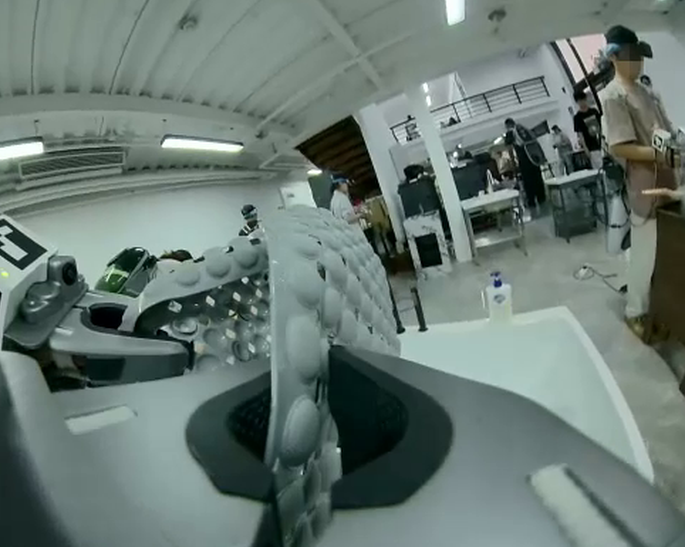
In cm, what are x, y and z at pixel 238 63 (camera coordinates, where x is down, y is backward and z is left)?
(-192.2, -128.4, 95.7)

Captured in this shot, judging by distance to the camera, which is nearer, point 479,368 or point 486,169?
point 479,368

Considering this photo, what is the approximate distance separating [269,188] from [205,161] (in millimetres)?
1724

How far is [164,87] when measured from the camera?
1.130 meters

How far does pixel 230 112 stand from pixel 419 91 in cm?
250.1

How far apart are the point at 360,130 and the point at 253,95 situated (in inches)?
79.20

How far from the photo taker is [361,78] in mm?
2187

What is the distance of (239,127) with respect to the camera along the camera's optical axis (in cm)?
216.2

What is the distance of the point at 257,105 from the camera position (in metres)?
2.108

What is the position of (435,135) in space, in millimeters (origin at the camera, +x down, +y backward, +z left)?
(-1763, -2354, -1257)

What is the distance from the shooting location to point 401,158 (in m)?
4.047

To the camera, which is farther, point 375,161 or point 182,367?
point 375,161

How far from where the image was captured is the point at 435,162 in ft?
8.133

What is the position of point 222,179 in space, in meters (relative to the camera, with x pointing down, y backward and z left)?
(-1.730, -3.446, 2.272)

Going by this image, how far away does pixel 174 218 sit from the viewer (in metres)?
2.711

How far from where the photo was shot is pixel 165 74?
3.297 feet

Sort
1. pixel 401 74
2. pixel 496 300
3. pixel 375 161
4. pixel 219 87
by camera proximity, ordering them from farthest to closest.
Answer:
pixel 375 161
pixel 401 74
pixel 219 87
pixel 496 300

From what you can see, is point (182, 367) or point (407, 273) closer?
point (182, 367)

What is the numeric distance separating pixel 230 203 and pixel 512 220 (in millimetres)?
4746

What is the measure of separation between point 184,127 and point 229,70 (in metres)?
1.039

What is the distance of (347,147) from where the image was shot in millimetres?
3639

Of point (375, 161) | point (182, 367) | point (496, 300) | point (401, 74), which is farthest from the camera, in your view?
point (375, 161)

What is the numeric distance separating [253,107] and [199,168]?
1.577 m
